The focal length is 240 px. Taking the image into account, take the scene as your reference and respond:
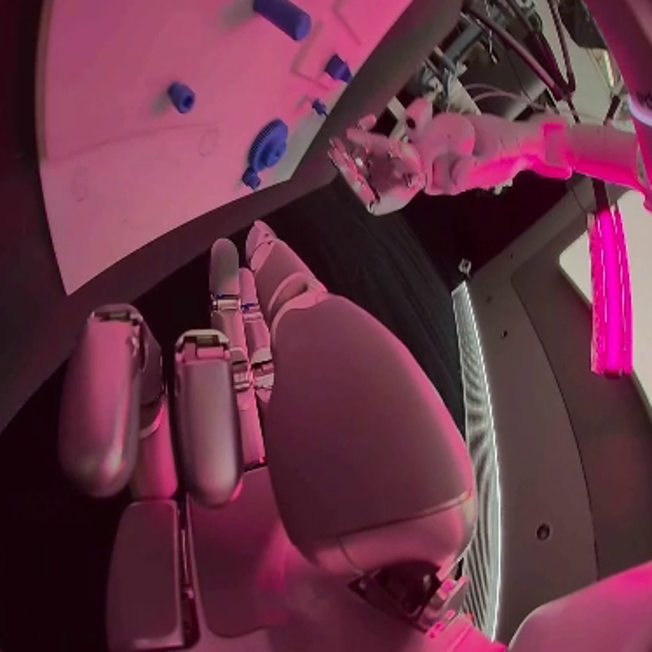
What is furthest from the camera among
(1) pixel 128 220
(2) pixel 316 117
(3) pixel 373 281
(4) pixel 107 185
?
(3) pixel 373 281

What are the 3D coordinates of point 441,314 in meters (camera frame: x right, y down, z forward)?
(1.234, -0.093, 2.339)

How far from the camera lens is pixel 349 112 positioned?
413 millimetres

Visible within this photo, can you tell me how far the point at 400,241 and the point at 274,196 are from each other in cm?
188.9

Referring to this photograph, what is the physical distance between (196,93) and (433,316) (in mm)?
2234

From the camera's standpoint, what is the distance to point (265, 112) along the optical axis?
209 millimetres

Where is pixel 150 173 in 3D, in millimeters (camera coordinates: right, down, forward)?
(-138, -99, 139)

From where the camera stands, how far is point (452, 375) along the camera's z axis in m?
1.96

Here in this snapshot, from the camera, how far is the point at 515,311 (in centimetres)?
206.5

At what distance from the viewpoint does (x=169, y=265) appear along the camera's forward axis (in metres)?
0.27

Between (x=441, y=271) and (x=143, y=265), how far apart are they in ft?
10.86

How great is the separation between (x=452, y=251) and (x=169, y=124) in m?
3.36

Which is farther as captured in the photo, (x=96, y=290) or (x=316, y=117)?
(x=316, y=117)

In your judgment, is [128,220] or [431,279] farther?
[431,279]

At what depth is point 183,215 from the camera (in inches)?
8.64

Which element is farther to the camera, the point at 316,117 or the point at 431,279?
the point at 431,279

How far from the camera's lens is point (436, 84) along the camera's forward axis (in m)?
1.14

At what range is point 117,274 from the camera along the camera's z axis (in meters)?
0.18

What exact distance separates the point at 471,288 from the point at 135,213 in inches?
135.06

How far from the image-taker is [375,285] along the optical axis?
54.56 inches

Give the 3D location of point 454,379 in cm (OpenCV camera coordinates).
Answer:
(117.9, 38.9, 196.8)

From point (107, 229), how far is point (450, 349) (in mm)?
2492

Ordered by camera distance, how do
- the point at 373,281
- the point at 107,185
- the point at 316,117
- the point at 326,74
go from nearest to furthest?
the point at 107,185
the point at 326,74
the point at 316,117
the point at 373,281
